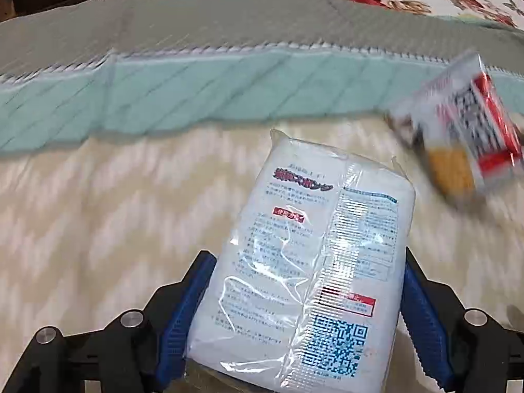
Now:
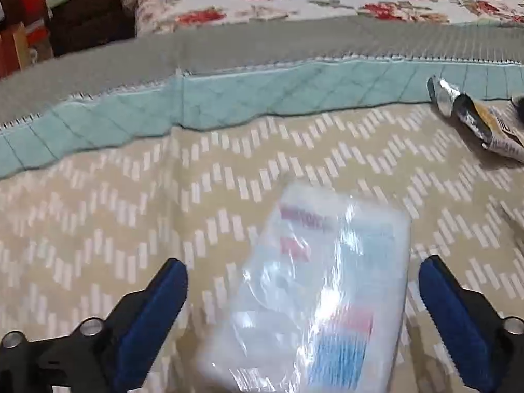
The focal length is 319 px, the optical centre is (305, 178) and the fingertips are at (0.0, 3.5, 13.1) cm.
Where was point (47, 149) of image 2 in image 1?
out of view
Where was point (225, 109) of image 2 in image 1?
[160, 110]
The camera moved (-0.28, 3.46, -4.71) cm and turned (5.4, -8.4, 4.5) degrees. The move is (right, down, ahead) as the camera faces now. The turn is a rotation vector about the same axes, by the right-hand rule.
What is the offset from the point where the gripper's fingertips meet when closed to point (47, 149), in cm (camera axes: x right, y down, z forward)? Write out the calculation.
In image 1: out of view, so can't triangulate
Depth by eye: about 19.8 cm
Right of the camera: about -21.2 cm
Down from the camera: about -2.4 cm
From the fingertips = (right, down, depth) - fingertips = (-21.2, -2.4, 19.8) - (0.0, 3.5, 13.1) = (-21.2, -5.9, 6.7) cm
Would closing now pinch that exact spot? no
